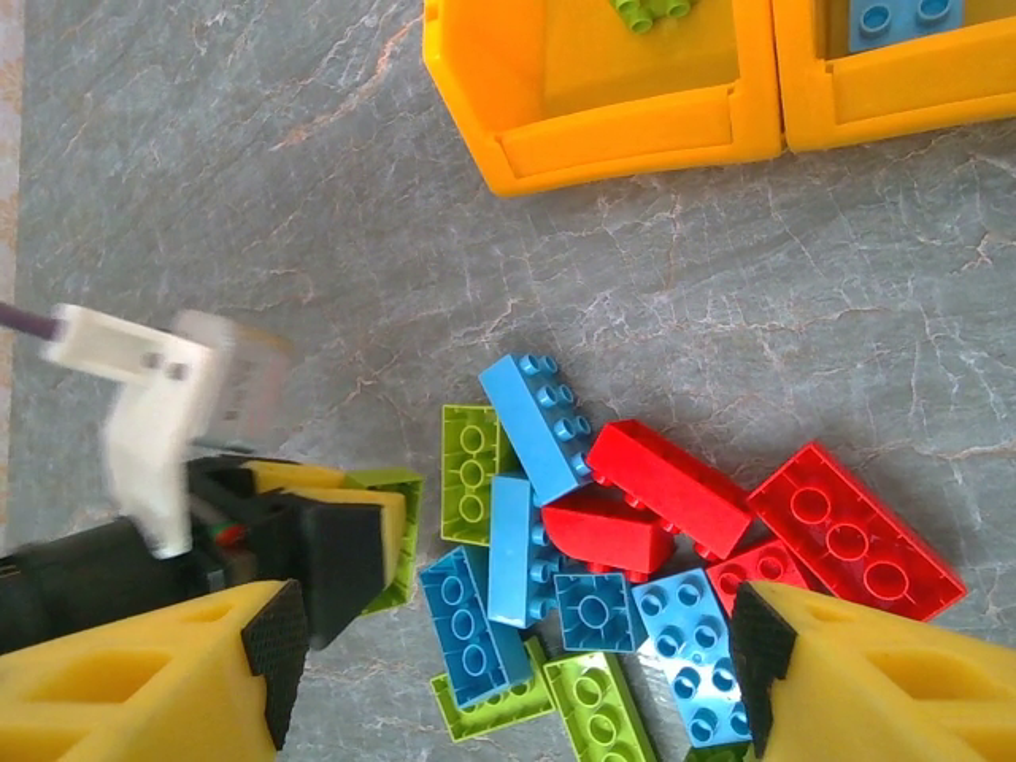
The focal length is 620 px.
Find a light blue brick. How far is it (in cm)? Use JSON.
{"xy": [600, 619], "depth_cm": 25.6}
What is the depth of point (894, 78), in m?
0.186
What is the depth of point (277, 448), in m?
0.387
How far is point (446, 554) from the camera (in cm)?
29.3
